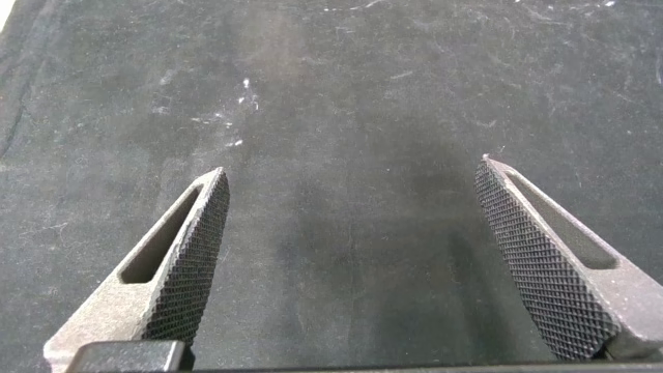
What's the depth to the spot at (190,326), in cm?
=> 8.7
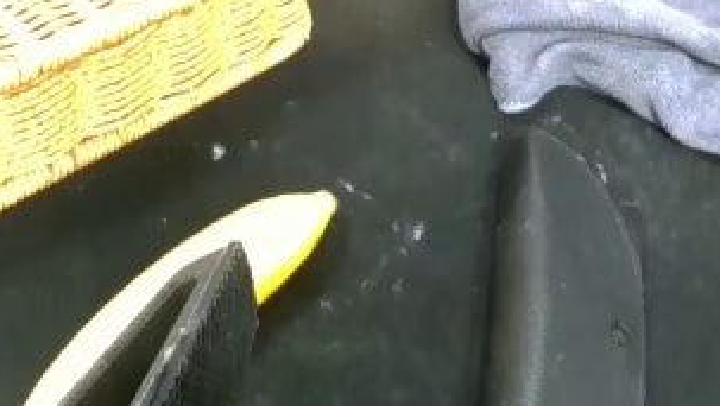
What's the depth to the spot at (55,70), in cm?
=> 28.5
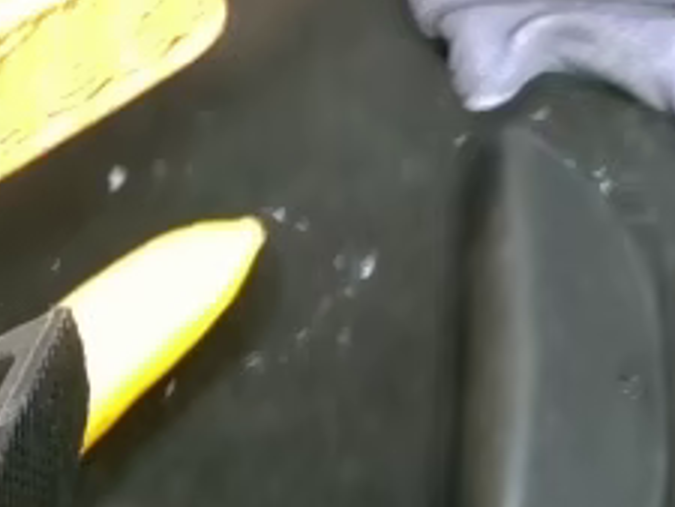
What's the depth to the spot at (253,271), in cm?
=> 32.8
